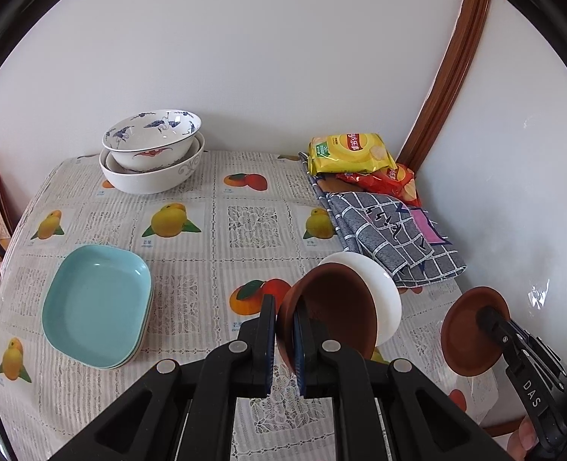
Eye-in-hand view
1. Is point x=153, y=217 further back in the scene than point x=297, y=226?
nope
2. Quick one: point x=274, y=327 nearer the lens than point x=134, y=311?
yep
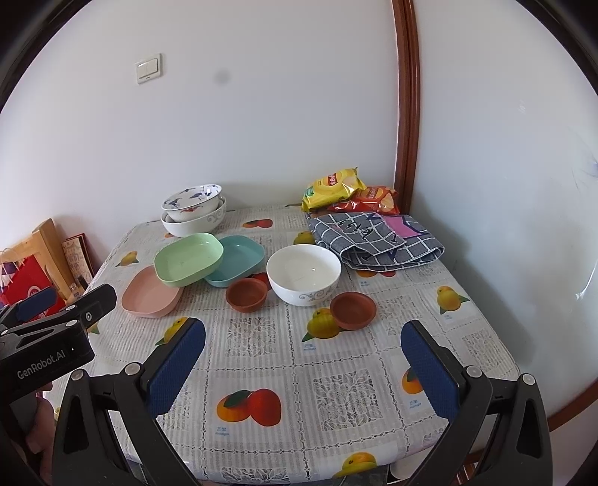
3. Is point x=341, y=116 further back in the scene than point x=288, y=198?
nope
4. Quick one: point x=362, y=92 nearer the lens than point x=486, y=197?
nope
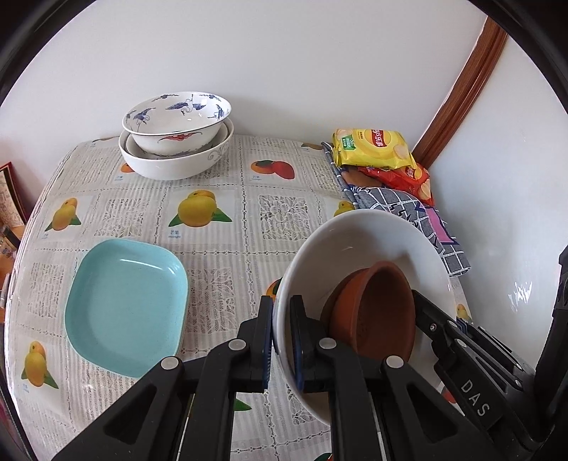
5. Is point x=313, y=368 further back in the scene than point x=233, y=86?
nope
6. Quick one: point x=282, y=339 nearer the lens than point x=205, y=70?
yep
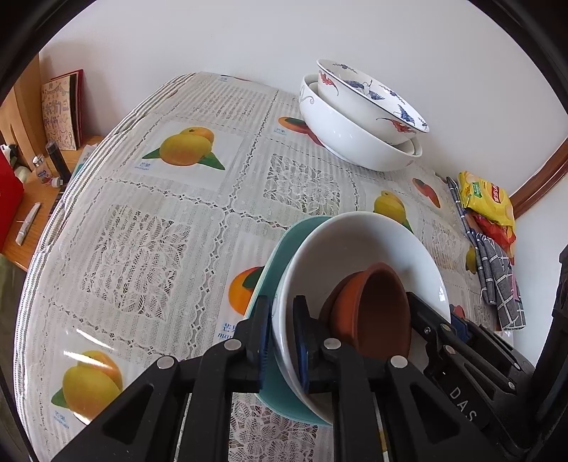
7. Is point x=194, y=321 further back in the scene than point x=354, y=175?
nope
8. Quick one: point x=438, y=311 nearer the lens than point x=146, y=220?
yep
